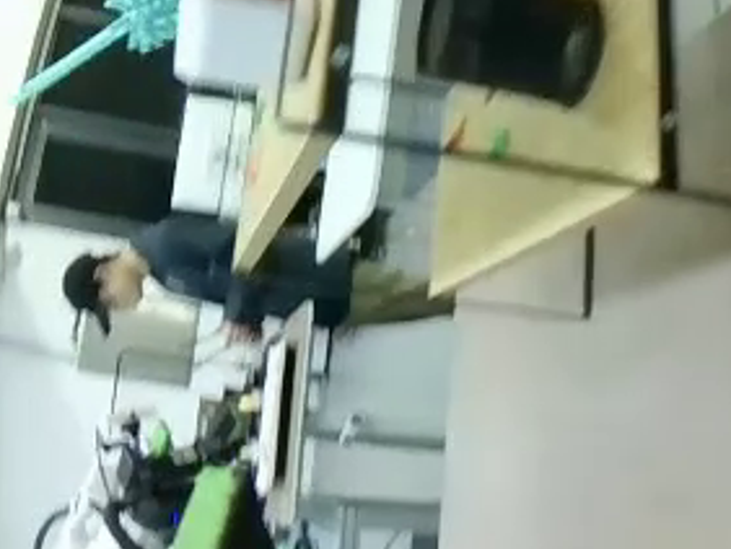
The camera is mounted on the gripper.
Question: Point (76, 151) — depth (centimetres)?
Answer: About 574 centimetres from the camera.

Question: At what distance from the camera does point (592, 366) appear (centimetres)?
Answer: 85 centimetres from the camera.

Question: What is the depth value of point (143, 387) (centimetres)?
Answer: The depth is 557 centimetres.

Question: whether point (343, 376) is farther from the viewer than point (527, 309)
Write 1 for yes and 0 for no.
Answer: 1

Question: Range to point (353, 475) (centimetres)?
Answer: I'd estimate 321 centimetres.

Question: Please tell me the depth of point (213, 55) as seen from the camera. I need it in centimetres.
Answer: I'd estimate 51 centimetres.

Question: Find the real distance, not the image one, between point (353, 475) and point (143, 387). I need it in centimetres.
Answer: 269 centimetres or so.

